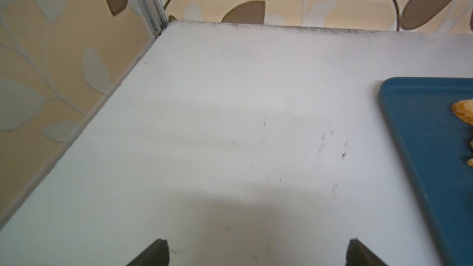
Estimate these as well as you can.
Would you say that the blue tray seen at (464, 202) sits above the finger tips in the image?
yes
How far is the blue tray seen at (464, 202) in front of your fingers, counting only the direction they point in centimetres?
5.8 cm
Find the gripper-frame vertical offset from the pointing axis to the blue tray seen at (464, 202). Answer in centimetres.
down by 2.5 cm
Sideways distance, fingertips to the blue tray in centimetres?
right by 18.2 cm
